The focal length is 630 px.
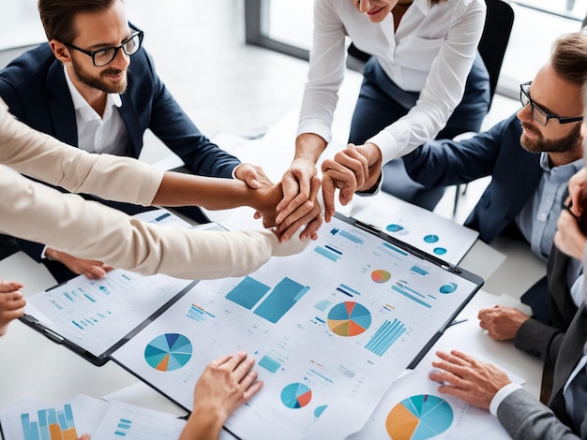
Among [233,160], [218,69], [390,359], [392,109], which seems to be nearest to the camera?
[390,359]

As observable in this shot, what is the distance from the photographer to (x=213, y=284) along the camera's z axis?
1486 millimetres

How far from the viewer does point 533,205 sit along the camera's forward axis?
179 cm

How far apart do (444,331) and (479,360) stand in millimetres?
100

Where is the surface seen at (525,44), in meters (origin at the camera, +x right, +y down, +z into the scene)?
(1.38, -1.05, 3.78)

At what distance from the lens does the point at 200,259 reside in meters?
1.26

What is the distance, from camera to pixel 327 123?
6.76ft

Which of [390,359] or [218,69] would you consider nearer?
[390,359]

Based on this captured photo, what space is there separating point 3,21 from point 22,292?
2933 millimetres

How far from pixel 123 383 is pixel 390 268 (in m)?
0.66

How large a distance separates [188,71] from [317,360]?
2.76 meters

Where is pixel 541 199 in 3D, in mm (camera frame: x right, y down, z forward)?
(684, -56, 1745)

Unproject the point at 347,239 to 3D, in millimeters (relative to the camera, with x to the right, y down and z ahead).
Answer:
(136, 48, 1597)

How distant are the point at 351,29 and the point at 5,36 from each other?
8.69ft

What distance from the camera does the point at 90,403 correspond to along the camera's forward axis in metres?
1.27

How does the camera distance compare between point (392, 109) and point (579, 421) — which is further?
point (392, 109)

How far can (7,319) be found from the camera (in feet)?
4.22

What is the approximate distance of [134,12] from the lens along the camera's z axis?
419 centimetres

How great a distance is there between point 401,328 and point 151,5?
11.8ft

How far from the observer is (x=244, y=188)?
1657 millimetres

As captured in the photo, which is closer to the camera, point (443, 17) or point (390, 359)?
point (390, 359)

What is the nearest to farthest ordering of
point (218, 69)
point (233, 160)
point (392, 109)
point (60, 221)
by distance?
point (60, 221) → point (233, 160) → point (392, 109) → point (218, 69)

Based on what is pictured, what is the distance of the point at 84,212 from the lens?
3.66 feet
